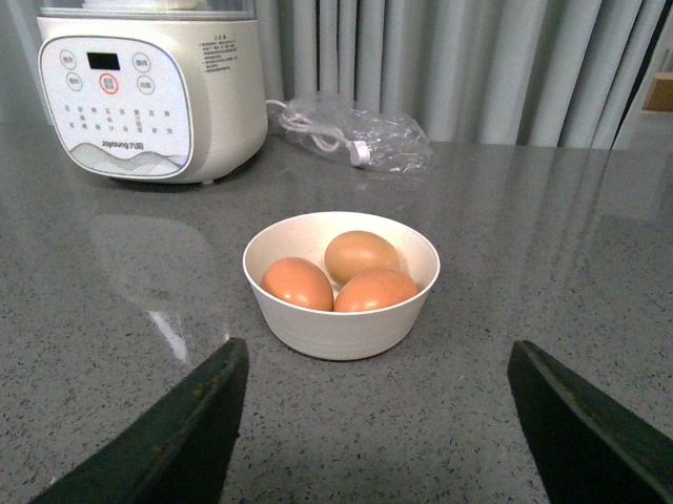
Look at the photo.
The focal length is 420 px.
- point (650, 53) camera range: 566 mm
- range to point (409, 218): 410 mm
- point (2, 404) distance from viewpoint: 211 mm
